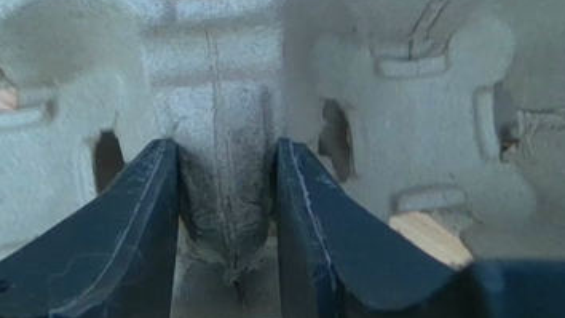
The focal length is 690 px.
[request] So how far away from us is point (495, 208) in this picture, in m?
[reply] 0.183 m
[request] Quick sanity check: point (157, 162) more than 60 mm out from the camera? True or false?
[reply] true
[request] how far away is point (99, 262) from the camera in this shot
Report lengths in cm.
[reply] 8.4 cm
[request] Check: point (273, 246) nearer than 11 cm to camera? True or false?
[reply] false
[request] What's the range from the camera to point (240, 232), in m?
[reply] 0.142 m
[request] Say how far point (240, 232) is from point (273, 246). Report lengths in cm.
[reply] 0.8 cm
